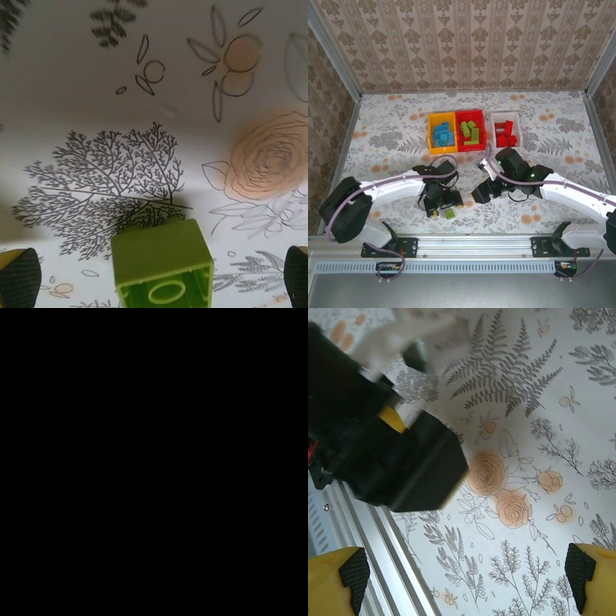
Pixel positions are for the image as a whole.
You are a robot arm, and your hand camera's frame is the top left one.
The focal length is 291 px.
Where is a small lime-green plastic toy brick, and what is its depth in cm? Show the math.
Pixel: (163, 266)
Edges: (115, 282), (211, 257)
Size in the image = √((211 - 115)² + (282 - 257)²) = 99 px
Real size ≈ 3.1 cm
Depth = focal length · real size / size in the image = 291 · 3.1 / 99 = 9.1 cm
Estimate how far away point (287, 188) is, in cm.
11.5
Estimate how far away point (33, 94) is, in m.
0.072
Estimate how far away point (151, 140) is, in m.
0.088
